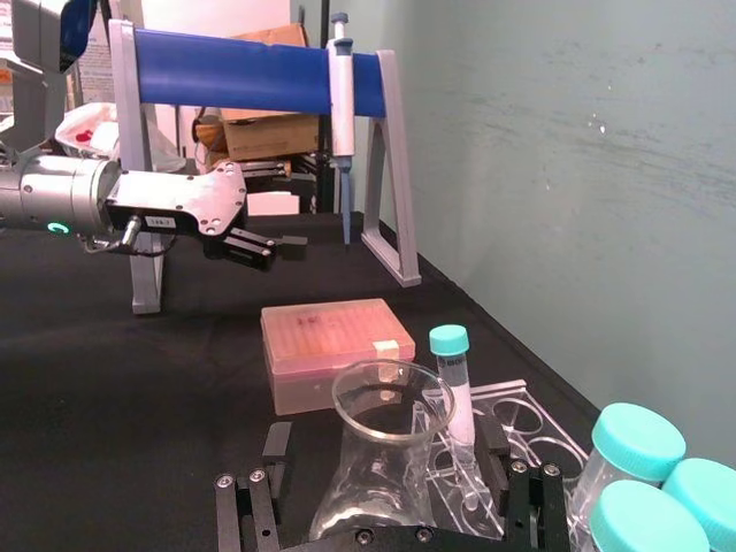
Q: Depth order question: does the surface at [465, 396] come after the surface at [259, 354] going away from the camera? Write 1 for yes and 0 for no.
A: 0
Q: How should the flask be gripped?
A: Grip it gently but securely, since it may be fragile, and keep it upright.
Q: Distance of the surface at [136, 39] from the lens (centimetres)? Say it as you would aloud.
A: forty-three centimetres
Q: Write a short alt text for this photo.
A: A robot gripper faces lab equipment on a black-covered table, with another robot arm at the left.
Q: Which of the surface at [81, 151] and the surface at [133, 132] is at the front, depth-wise?
A: the surface at [133, 132]
Q: What's the distance to the blue bar at [254, 68] from the camera position (centimetres)? Say it as you would aloud.
A: forty-seven centimetres
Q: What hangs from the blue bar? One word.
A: Pipette
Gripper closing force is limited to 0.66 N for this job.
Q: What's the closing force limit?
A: 0.66 N
